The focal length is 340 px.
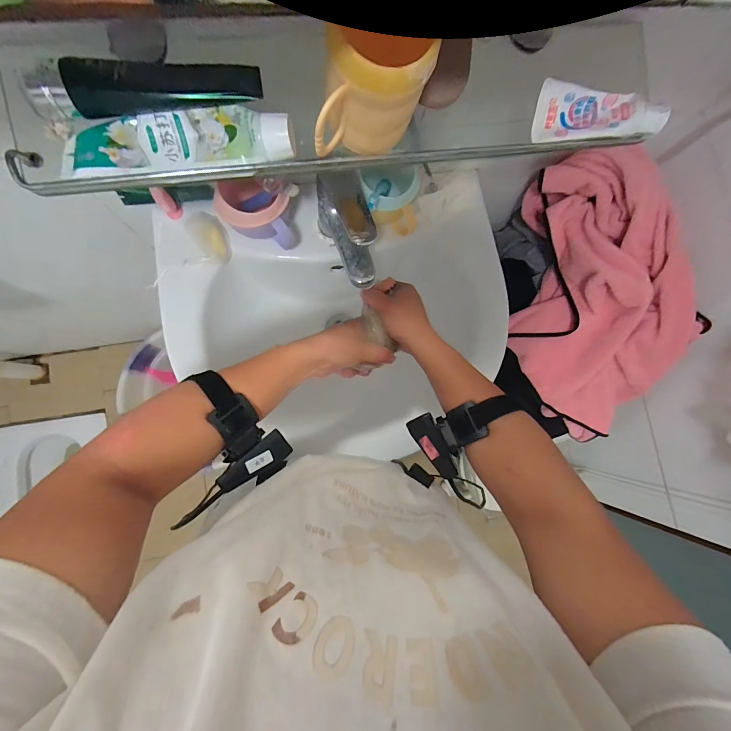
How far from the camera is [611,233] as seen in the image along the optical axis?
524 mm

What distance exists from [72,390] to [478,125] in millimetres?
1410

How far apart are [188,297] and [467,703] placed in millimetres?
505

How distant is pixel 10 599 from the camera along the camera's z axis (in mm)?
150

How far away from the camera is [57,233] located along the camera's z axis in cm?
107.8

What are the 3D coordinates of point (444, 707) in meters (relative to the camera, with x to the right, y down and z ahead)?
(0.036, 0.154, 0.153)

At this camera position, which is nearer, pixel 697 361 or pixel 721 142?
pixel 721 142

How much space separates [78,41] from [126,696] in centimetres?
42.5

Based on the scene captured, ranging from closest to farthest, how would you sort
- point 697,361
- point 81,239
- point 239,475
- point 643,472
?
point 239,475, point 697,361, point 643,472, point 81,239

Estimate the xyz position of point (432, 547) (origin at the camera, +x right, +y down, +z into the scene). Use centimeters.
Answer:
(4.9, 13.3, 24.7)

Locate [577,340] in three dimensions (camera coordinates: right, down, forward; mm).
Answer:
(367, -43, 589)

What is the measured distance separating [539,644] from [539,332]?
529 mm

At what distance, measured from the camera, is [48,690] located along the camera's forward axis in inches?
5.32

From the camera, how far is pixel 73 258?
1137mm

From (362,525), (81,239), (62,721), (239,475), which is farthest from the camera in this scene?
(81,239)

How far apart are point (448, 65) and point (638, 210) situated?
369mm

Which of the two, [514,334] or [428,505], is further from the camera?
[514,334]

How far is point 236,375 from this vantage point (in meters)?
0.307

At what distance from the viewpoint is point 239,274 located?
508 millimetres

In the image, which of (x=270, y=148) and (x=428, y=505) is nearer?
(x=270, y=148)

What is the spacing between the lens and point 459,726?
0.485 ft

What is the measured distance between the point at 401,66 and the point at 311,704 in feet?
1.169

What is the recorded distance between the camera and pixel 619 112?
325mm
